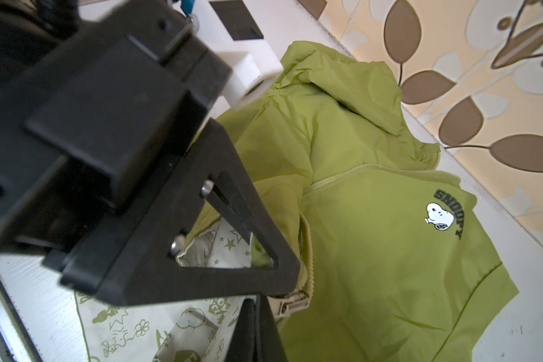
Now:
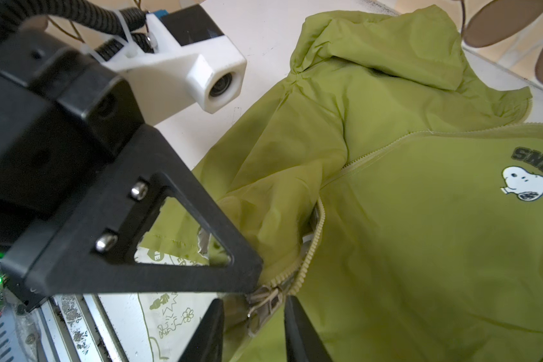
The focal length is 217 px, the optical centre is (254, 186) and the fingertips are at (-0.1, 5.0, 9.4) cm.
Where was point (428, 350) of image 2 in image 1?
[367, 348]
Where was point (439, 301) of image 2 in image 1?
[376, 307]
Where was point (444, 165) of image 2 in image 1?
[388, 195]
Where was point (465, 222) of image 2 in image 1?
[399, 242]
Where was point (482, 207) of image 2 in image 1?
[411, 231]
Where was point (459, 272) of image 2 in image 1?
[391, 283]
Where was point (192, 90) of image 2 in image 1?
[230, 85]
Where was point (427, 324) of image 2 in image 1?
[367, 326]
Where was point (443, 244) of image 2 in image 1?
[382, 259]
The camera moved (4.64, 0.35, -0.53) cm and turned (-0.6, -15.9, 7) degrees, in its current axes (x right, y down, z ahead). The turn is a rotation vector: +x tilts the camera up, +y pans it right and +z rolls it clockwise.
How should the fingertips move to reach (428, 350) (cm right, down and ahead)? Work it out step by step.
Same point in image 1: (367, 348)
Lens distortion: small
Without the rotation = (367, 348) rotated by (0.6, 15.9, -7) degrees = (483, 360)
Parallax in x = 483 - 428 = 55 px
Pixels from centre = 483 - 254 = 229 px
Depth = (focal length * move right - pixels from centre * move ahead) / parallax = (217 * 4.64 - 229 * (-0.53)) / 55 = (1006.88 - (-121.37)) / 55 = 1128.25 / 55 = 20.5 cm
Right of the camera: about 16.4 cm
Down from the camera: about 14.6 cm
From the fingertips = (right, down, depth) - fingertips = (16.4, 14.6, 20.5) - (-0.1, 5.0, 9.4) = (16.5, 9.6, 11.1) cm
If I closed now, would that point be between the fingertips? no
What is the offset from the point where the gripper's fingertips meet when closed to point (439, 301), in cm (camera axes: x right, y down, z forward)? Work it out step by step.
Same point in image 1: (376, 307)
Lens distortion: small
Without the rotation = (376, 307) rotated by (0.6, 15.9, -7) degrees = (491, 310)
Parallax in x = 491 - 439 = 52 px
Pixels from centre = 491 - 254 = 237 px
Depth = (focal length * move right - pixels from centre * move ahead) / parallax = (217 * 4.64 - 237 * (-0.53)) / 52 = (1006.88 - (-125.61)) / 52 = 1132.49 / 52 = 21.8 cm
Right of the camera: about 18.6 cm
Down from the camera: about 10.9 cm
From the fingertips = (right, down, depth) - fingertips = (18.6, 10.9, 21.8) - (-0.1, 5.0, 9.4) = (18.7, 5.9, 12.4) cm
If I closed now, would that point be between the fingertips? no
